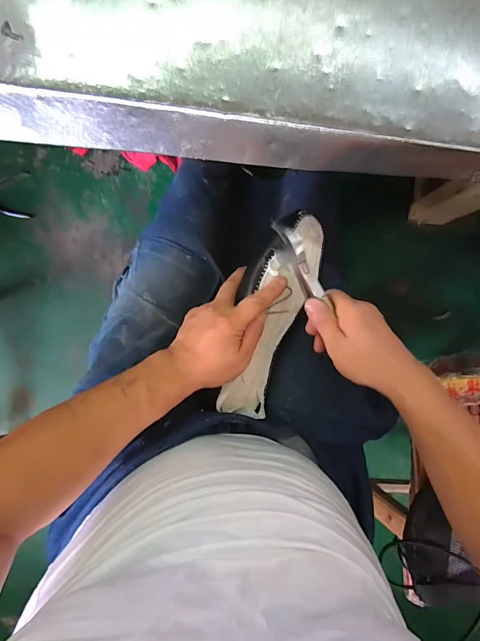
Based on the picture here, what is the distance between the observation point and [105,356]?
0.455m

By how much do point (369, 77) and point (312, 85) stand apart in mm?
51

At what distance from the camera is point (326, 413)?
0.440 meters

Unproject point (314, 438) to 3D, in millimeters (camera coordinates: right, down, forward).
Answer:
(91, 141, 428)

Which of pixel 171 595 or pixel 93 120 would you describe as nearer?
pixel 171 595

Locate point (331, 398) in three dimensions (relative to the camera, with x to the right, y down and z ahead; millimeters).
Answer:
(117, 97, 444)

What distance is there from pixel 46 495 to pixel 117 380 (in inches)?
4.33

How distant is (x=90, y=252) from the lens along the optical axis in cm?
98.6

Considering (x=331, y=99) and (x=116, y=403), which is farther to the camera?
(x=116, y=403)

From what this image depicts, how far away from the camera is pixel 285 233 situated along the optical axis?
0.368 meters

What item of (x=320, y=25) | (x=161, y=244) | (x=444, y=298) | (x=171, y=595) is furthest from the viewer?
(x=444, y=298)

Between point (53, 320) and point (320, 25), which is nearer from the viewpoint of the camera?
point (320, 25)

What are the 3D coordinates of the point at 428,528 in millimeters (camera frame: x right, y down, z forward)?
(260, 284, 481)

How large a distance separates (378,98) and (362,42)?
50mm

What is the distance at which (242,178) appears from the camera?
57.7 centimetres

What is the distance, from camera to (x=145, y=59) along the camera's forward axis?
299 millimetres

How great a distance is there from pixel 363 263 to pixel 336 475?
636 millimetres

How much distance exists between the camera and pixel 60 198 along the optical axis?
3.144ft

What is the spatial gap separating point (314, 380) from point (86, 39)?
408 mm

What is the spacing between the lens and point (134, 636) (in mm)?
202

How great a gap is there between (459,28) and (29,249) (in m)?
1.000

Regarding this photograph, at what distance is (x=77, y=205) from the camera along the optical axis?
3.148 feet

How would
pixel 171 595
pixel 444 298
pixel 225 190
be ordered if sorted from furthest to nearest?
pixel 444 298 → pixel 225 190 → pixel 171 595
